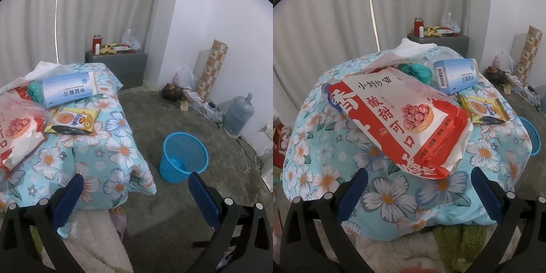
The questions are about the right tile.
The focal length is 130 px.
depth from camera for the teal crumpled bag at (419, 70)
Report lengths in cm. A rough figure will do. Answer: Approximately 25 centimetres.
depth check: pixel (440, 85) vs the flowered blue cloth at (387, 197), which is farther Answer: Looks like pixel (440, 85).
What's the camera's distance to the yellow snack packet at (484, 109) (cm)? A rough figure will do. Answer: Maybe 22 centimetres.
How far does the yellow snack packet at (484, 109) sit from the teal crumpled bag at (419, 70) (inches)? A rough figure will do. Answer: Roughly 6 inches.
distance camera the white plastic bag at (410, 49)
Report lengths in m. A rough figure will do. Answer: The camera is 0.25 metres from the white plastic bag at (410, 49).
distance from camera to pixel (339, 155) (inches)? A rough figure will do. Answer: Close to 8 inches.
